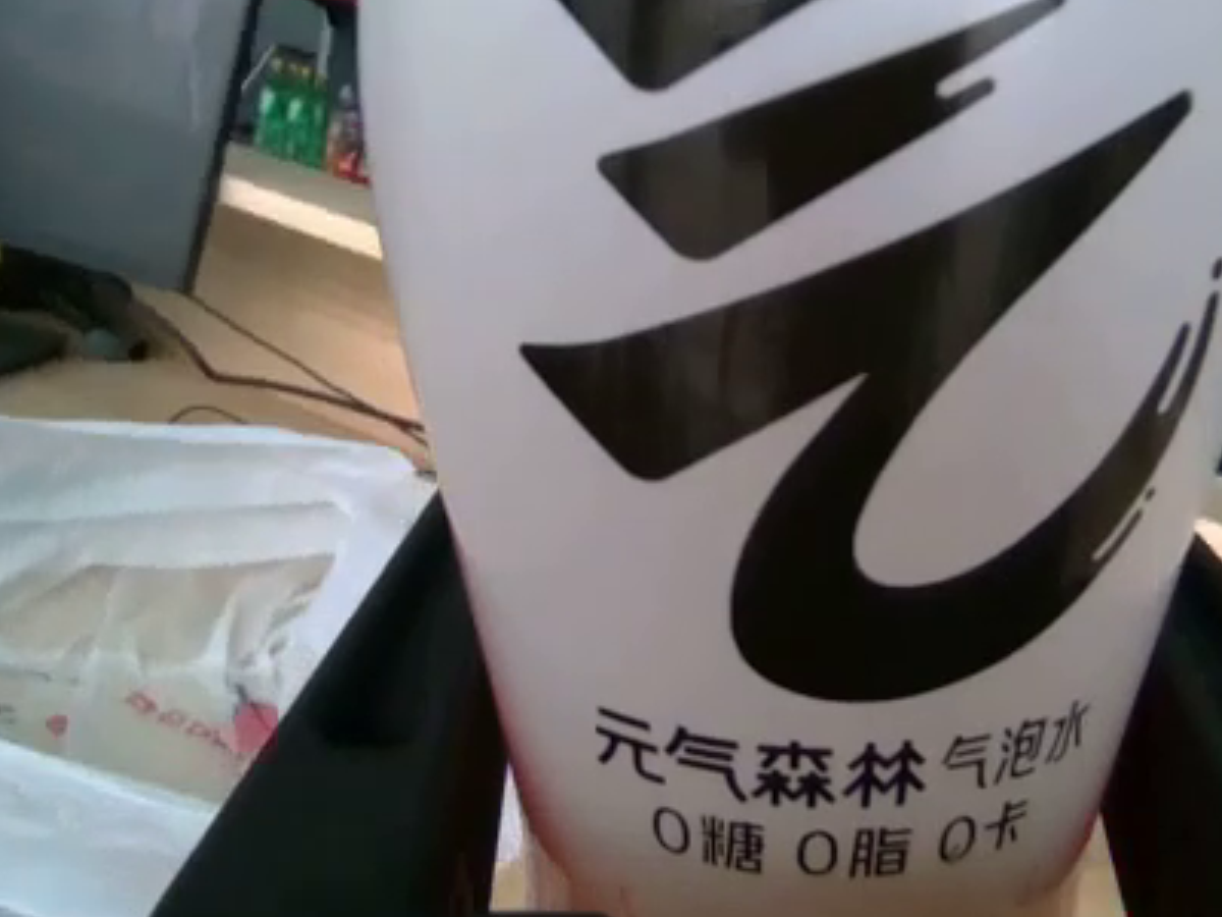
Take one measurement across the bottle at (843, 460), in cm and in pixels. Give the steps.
Actual size ≈ 5.7 cm
Edges: (438, 460), (1214, 460)
Size in pixels = 1214 - 438 = 776 px
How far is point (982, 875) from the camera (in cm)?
8.1
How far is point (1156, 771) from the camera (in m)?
0.085
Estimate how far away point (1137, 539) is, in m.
0.070
